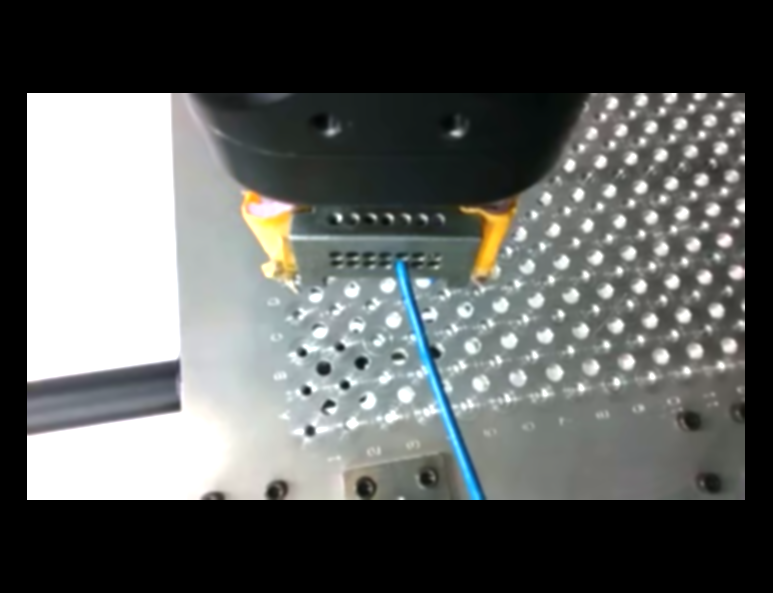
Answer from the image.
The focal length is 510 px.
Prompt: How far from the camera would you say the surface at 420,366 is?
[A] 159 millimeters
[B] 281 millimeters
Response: [B]

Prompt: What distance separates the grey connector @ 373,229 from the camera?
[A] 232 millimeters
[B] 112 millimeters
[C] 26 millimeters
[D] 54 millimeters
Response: [B]

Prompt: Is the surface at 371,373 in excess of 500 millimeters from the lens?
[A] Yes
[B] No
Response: [B]

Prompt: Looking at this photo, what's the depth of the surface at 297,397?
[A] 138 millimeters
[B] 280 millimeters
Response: [B]

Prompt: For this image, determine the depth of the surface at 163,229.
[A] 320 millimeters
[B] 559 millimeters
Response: [A]

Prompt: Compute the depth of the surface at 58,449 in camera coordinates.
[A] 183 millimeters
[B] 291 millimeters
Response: [B]

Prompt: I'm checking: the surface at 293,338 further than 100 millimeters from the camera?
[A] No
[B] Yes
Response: [B]

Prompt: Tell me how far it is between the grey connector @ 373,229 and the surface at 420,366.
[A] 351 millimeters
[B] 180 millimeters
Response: [B]

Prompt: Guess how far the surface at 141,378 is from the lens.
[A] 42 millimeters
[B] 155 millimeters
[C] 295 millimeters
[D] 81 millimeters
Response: [C]

